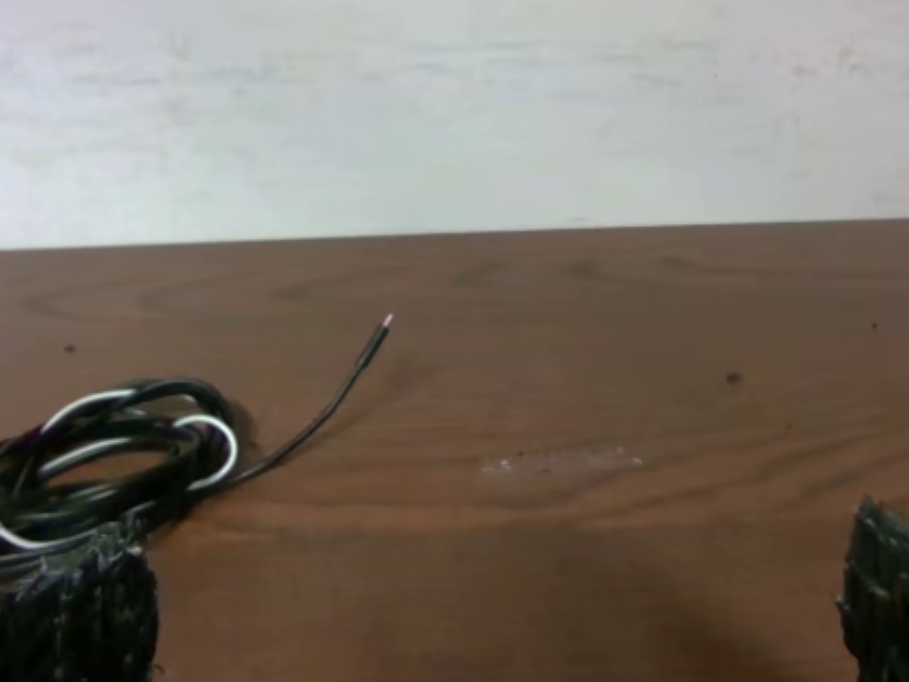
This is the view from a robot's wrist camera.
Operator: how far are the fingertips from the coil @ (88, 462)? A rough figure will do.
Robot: around 340 mm
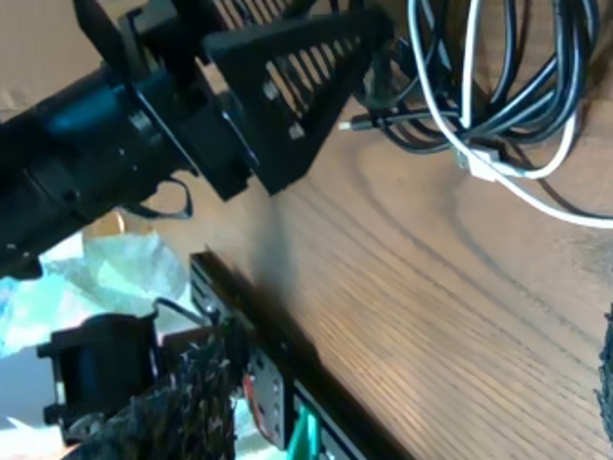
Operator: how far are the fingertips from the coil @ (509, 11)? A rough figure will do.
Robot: around 179 mm
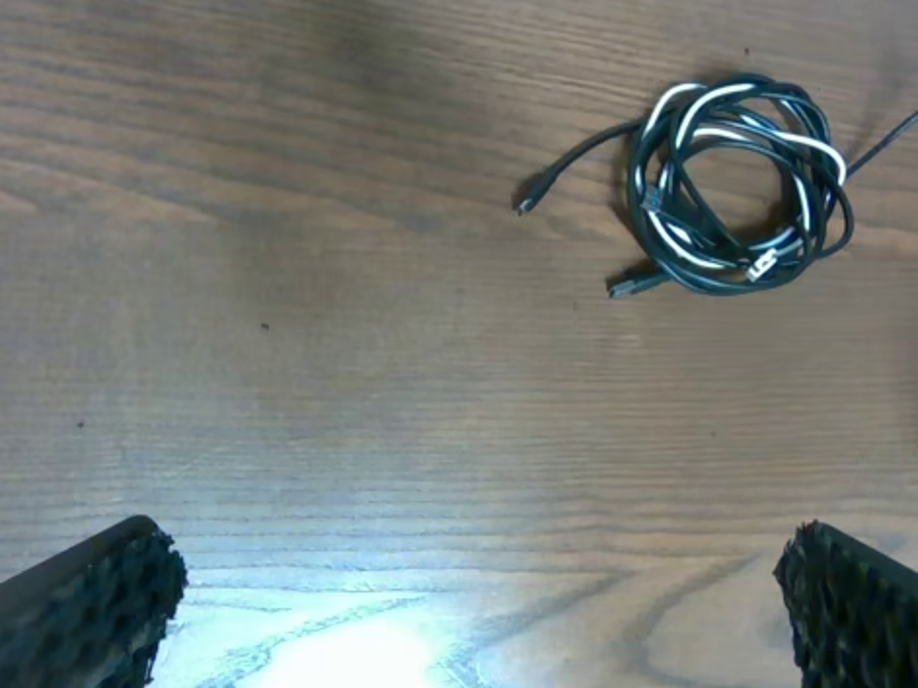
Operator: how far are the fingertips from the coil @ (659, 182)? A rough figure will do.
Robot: around 286 mm
